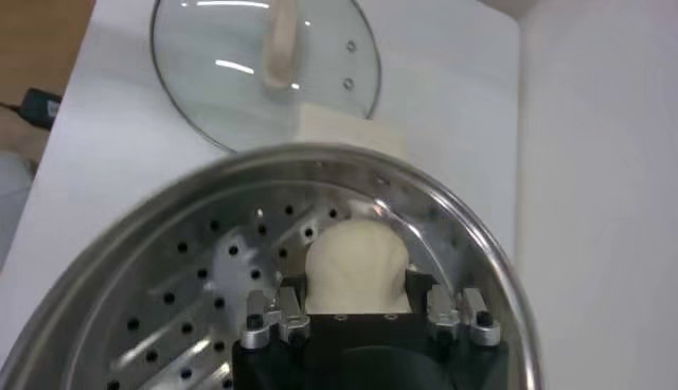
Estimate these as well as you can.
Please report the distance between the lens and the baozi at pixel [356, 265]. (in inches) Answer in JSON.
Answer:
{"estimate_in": 8.8}
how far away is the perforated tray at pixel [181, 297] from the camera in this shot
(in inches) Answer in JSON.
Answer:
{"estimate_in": 9.0}
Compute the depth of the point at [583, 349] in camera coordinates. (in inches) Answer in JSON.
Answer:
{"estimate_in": 16.3}
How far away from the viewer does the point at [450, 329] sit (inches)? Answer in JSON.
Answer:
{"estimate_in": 5.9}
